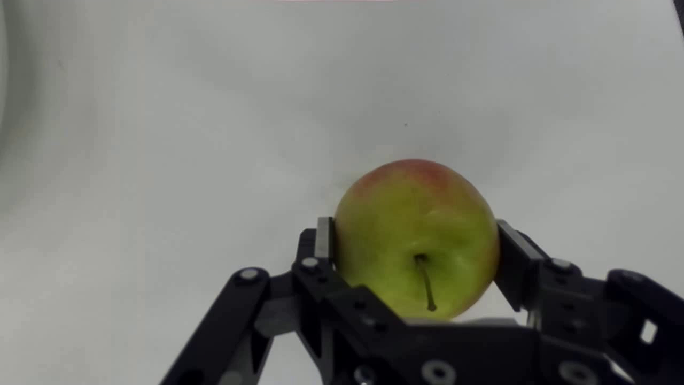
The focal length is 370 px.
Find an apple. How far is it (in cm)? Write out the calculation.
Location: (411, 214)
Endpoints: (346, 192), (490, 284)
Apparent size = sqrt((490 - 346)^2 + (284 - 192)^2) = 171 px
Actual size: about 6.7 cm
Distance from the camera = focal length * actual size / apparent size = 370 * 6.7 / 171 = 14.5 cm
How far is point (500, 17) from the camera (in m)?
0.177
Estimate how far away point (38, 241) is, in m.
0.192
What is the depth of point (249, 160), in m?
0.188
